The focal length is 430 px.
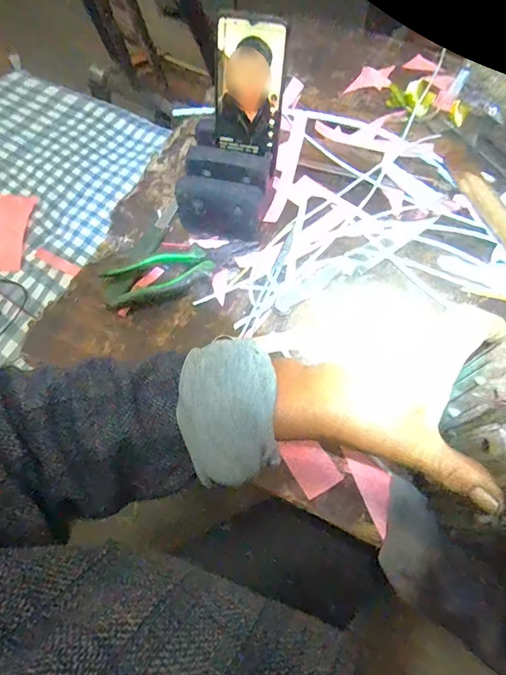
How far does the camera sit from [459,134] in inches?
24.38

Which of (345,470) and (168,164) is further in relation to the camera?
(168,164)

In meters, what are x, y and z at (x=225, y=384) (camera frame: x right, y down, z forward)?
(-0.018, 0.031, 0.286)

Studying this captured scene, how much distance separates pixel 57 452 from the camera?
261 mm

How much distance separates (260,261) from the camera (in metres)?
0.539

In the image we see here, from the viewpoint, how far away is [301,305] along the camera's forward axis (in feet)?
1.702

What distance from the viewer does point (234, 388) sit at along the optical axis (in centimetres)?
28.5

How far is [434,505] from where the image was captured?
0.404 meters

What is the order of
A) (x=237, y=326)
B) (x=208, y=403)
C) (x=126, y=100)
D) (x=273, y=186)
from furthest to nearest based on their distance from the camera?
(x=126, y=100) > (x=273, y=186) > (x=237, y=326) > (x=208, y=403)

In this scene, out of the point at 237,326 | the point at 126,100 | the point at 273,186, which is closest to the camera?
the point at 237,326

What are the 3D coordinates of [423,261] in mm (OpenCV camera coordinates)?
(216, -96, 539)

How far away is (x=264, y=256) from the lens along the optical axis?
0.541m

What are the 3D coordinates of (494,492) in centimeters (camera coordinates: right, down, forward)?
(14.6, 9.4, 25.8)

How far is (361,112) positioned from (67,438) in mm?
626

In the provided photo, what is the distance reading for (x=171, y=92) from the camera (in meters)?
1.004

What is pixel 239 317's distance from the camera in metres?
0.515

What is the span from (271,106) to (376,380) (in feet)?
1.105

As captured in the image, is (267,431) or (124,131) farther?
(124,131)

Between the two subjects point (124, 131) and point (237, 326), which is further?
point (124, 131)

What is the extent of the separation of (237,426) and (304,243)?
326mm

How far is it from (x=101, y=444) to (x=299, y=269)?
1.104ft

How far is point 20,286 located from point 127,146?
369 mm

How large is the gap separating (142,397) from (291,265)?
0.998 feet
